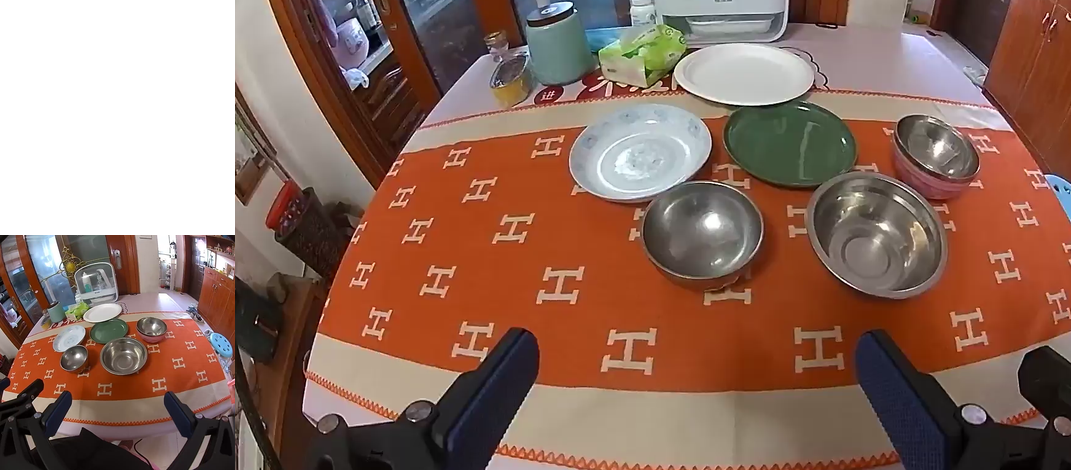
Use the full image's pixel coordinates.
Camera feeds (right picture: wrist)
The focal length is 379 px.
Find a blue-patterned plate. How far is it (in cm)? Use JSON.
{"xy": [642, 152], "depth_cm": 48.4}
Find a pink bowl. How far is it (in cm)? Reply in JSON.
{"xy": [936, 182], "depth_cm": 36.4}
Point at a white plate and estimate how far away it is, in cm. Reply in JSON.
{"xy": [744, 73], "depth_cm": 60.9}
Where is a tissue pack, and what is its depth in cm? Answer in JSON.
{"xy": [644, 54], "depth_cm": 56.5}
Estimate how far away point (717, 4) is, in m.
0.601
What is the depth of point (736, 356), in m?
0.320
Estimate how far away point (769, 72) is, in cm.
61.1
